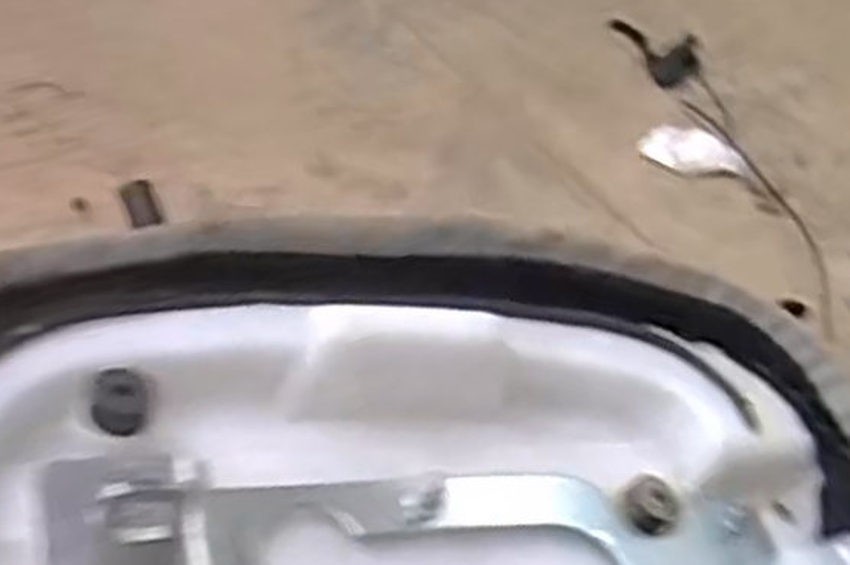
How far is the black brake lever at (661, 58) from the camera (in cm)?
151.2
